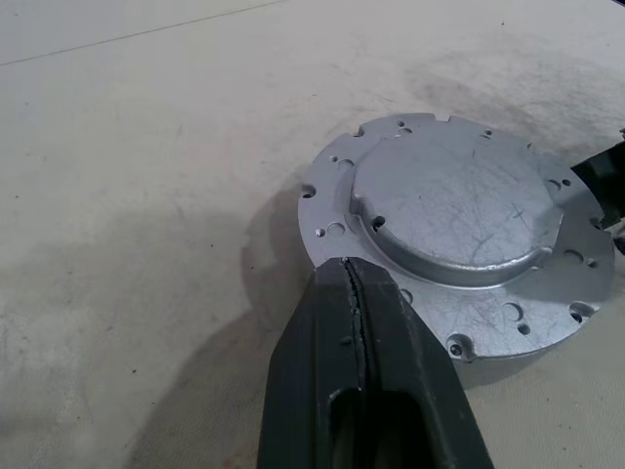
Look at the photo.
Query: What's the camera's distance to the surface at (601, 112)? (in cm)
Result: 22.0
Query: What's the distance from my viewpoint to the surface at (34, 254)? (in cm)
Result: 13.1
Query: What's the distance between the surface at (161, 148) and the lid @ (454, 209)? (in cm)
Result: 12.4
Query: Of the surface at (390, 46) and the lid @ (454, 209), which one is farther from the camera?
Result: surface at (390, 46)
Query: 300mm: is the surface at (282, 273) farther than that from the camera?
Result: no
